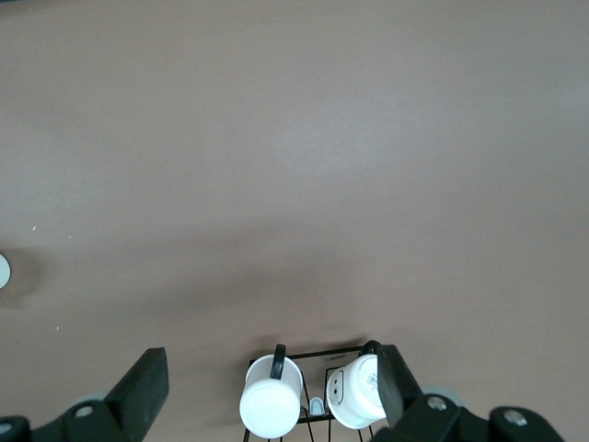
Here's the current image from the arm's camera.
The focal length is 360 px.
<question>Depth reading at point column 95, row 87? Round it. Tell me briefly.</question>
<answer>Approximately 0.59 meters.</answer>
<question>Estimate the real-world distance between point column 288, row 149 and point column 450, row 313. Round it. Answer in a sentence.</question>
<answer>I'd say 0.41 meters.</answer>
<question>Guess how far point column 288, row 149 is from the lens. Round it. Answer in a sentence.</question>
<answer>I'd estimate 0.61 meters.</answer>
